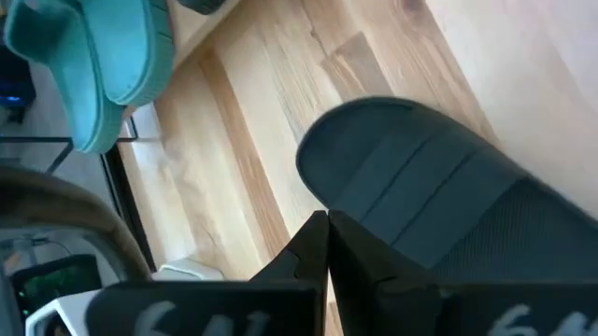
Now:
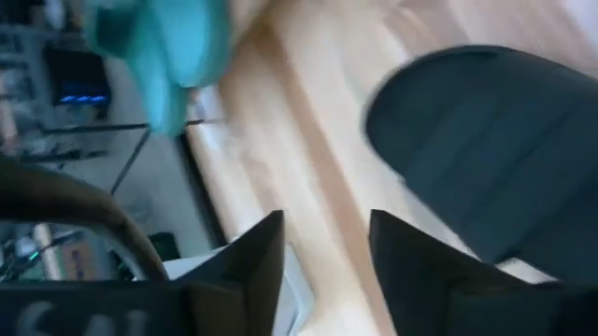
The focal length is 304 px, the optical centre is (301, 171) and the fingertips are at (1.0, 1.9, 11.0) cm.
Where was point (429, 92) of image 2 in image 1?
[356, 135]
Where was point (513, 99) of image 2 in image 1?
[422, 149]
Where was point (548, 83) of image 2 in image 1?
[448, 139]
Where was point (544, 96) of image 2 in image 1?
[445, 150]
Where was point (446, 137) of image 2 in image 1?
[368, 177]
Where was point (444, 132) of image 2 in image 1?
[366, 172]
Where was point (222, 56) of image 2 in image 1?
[162, 78]
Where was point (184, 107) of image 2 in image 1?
[116, 124]
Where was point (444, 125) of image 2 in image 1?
[366, 166]
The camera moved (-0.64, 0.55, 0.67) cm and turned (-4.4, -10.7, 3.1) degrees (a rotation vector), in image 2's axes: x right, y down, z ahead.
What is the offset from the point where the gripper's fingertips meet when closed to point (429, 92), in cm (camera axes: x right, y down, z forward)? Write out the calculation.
Same point in image 1: (356, 135)
Lens distortion: small, but the shift is too small to rely on once the turn is undone
Estimated depth: about 18.6 cm
Right of the camera = (x - centre x) * depth / focal length = (429 - 301) * 18.6 / 304 = 7.8 cm
Down from the camera = (y - centre y) * depth / focal length = (92 - 171) * 18.6 / 304 = -4.8 cm
From the fingertips = (right, down, depth) - fingertips = (7.8, -4.8, 18.6) - (1.0, 1.9, 11.0) = (6.8, -6.7, 7.6) cm
Is that point where the fingertips would close? no
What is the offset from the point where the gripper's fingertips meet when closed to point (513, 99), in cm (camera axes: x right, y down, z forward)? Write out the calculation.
Same point in image 1: (422, 149)
Lens distortion: small, but the shift is too small to rely on once the turn is undone
Estimated depth: about 14.2 cm
Right of the camera: about 10.1 cm
Down from the camera: about -3.4 cm
From the fingertips = (right, down, depth) - fingertips = (10.1, -3.4, 14.2) - (1.0, 1.9, 11.0) = (9.1, -5.3, 3.2) cm
Is that point where the fingertips would close? no
